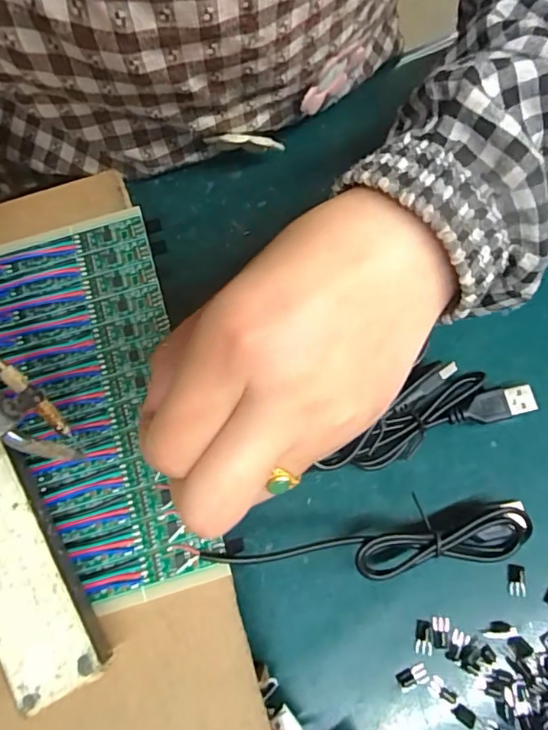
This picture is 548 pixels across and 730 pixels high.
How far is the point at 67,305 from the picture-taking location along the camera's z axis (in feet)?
0.751

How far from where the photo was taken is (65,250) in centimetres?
23.6

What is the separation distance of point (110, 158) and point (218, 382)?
181 mm

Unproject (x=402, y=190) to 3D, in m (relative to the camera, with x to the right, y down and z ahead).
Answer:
(0.041, -0.056, 0.165)

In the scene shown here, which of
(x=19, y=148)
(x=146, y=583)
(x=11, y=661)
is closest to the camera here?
(x=11, y=661)

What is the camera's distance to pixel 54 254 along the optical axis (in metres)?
0.237

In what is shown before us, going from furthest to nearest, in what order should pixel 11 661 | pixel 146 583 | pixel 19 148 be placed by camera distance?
pixel 19 148 > pixel 146 583 > pixel 11 661

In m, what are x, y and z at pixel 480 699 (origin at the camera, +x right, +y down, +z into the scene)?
(0.082, 0.133, 0.205)

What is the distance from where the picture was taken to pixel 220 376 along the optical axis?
0.146m

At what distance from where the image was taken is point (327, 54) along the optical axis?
220 mm

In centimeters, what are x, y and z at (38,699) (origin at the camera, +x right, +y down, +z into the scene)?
(-7.4, 10.4, 16.2)

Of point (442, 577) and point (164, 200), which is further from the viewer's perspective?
point (164, 200)

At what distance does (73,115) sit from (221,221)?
0.086m

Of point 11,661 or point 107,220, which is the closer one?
point 11,661

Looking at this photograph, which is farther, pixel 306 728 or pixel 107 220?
pixel 107 220

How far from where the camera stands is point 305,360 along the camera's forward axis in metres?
0.148

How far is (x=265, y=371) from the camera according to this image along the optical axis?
0.146m

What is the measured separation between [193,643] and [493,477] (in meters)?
0.145

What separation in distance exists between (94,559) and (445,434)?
6.30 inches

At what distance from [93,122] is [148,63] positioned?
0.064m

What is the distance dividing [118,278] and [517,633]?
22.7 centimetres

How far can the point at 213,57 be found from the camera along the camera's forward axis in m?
0.186

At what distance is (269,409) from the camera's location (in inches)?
5.79
